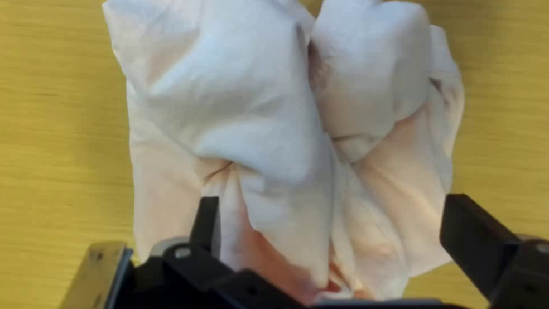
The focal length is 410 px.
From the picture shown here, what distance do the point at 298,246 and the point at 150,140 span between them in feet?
0.27

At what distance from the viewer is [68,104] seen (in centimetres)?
23.4

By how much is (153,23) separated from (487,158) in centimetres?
19.6

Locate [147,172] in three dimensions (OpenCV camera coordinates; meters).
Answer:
(-0.060, 0.009, 0.190)

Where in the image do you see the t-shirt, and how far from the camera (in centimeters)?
[249,95], 15.3 centimeters

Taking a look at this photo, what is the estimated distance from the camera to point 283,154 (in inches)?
6.07

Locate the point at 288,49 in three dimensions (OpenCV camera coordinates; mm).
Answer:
(5, -38, 150)

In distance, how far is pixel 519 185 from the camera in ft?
0.80

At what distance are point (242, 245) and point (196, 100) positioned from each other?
0.06 meters

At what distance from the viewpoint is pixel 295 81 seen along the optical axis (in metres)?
0.15

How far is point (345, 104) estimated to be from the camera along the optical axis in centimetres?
16.9

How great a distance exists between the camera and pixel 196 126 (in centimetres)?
16.0

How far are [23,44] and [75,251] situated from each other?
0.420 ft

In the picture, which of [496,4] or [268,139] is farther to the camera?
[496,4]

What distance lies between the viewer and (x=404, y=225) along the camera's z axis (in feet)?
0.64

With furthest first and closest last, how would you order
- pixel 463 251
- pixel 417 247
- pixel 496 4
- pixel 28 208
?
pixel 28 208 → pixel 496 4 → pixel 417 247 → pixel 463 251

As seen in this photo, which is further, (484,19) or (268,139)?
(484,19)

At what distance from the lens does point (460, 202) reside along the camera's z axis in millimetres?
152
